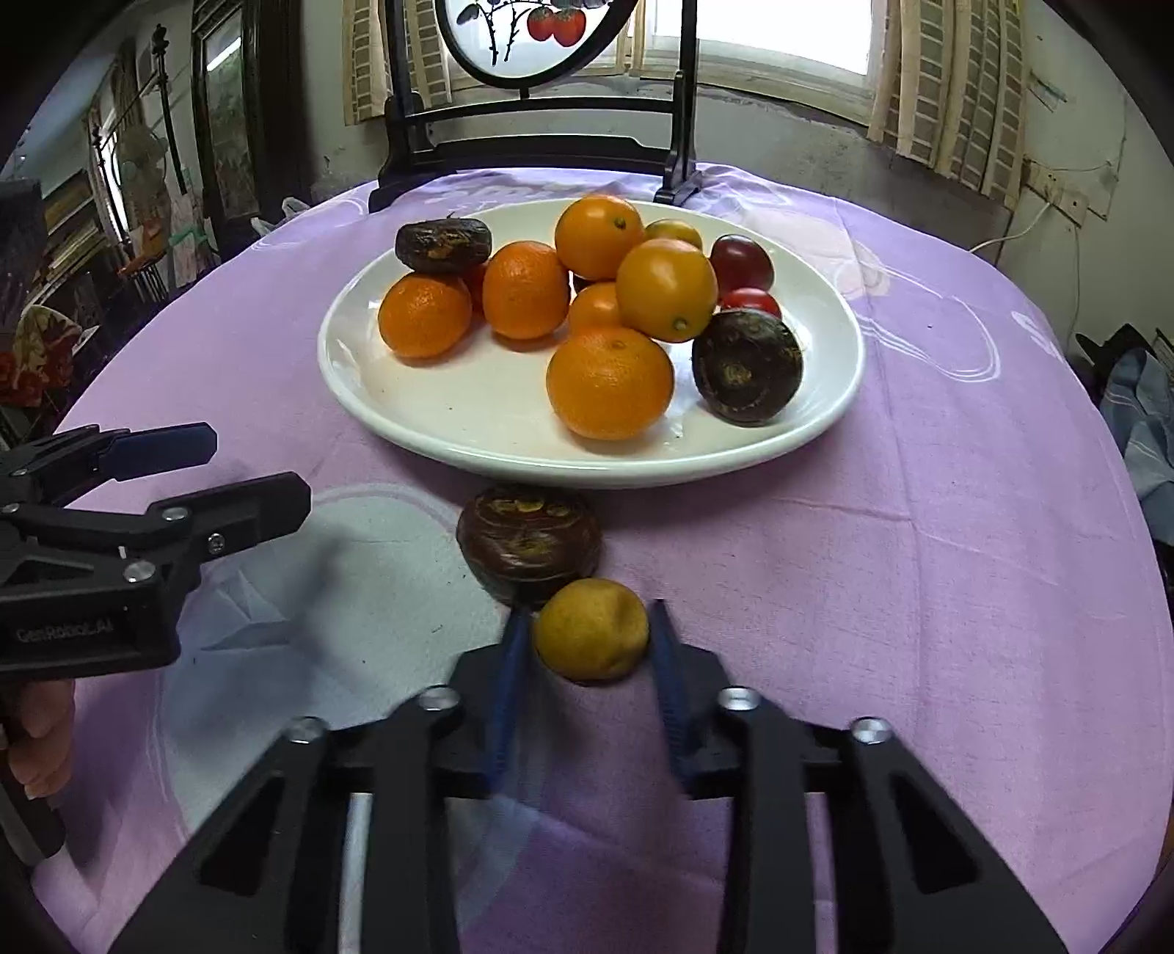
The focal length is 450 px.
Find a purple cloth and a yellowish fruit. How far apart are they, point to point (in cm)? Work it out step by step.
Purple cloth: pixel (947, 568), depth: about 13.1 cm
Yellowish fruit: pixel (593, 630), depth: about 10.5 cm
Difference in the image plane: about 13.6 cm
Depth difference = 13.1 - 10.5 = 2.6 cm
Total distance = sqrt(difference in the image plane^2 + depth difference^2) = sqrt(13.6^2 + 2.6^2) = 13.8 cm
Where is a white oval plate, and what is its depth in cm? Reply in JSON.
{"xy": [478, 412], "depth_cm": 17.0}
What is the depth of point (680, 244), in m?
0.137
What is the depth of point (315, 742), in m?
0.060
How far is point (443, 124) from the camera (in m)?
0.874
